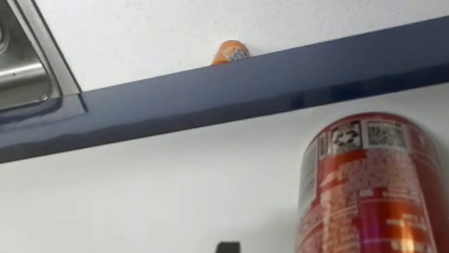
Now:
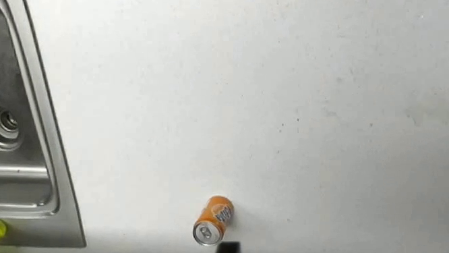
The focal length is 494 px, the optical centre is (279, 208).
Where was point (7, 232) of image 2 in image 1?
hidden
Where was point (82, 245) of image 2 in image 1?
hidden
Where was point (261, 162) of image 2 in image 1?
out of view
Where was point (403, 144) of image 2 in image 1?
out of view
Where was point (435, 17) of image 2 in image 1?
out of view
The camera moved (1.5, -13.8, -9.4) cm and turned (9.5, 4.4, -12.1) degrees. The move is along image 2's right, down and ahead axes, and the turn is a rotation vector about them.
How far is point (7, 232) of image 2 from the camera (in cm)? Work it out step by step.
Match in image 1: hidden, so can't triangulate
Depth by eye ≈ 107.2 cm
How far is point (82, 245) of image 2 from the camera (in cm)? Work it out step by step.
Match in image 1: hidden, so can't triangulate
Depth by eye ≈ 106.4 cm
